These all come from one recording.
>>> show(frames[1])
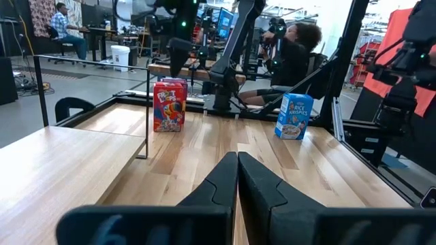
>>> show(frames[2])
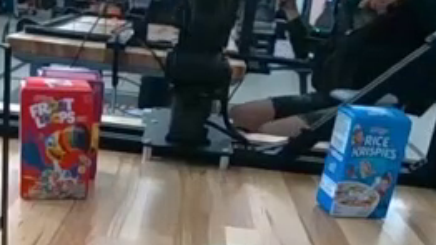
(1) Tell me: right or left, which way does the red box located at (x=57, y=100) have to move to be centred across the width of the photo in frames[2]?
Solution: Right
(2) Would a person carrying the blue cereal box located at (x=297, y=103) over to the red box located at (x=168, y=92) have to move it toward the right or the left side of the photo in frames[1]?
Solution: Left
